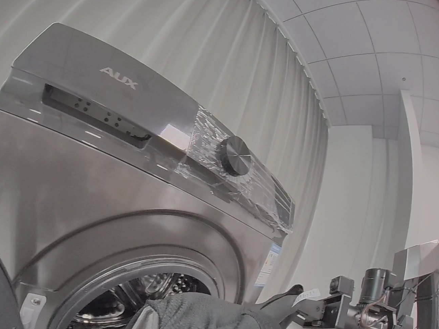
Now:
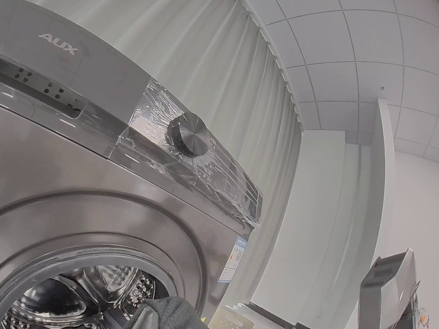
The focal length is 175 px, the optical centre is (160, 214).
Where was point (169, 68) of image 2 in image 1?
[194, 76]
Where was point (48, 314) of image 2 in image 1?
[89, 315]
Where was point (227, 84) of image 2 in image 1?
[251, 86]
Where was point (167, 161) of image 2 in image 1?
[216, 181]
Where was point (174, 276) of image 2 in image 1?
[217, 281]
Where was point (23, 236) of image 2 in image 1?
[95, 251]
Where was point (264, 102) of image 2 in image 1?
[289, 101]
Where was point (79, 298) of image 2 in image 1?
[119, 301]
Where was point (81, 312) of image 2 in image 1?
[119, 314]
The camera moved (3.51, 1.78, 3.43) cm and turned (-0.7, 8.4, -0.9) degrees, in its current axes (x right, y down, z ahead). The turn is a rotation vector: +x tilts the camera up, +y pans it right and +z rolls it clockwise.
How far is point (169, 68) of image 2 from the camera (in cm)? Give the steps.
Match in image 1: (194, 76)
Lens distortion: too large to triangulate
Depth ≈ 71.8 cm
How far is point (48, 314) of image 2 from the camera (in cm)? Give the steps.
Match in image 1: (89, 315)
Lens distortion: too large to triangulate
Depth ≈ 46.5 cm
